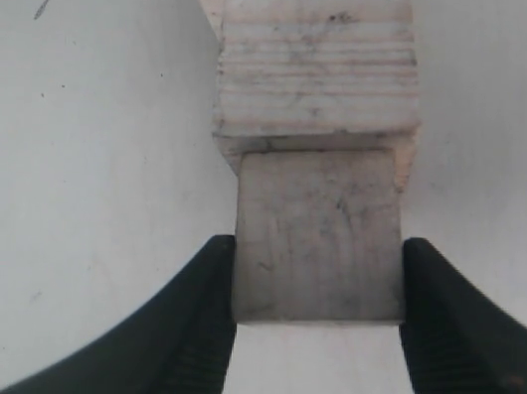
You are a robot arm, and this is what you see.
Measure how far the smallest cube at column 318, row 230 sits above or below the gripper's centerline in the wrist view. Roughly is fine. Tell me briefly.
Target offset 1 centimeter up.
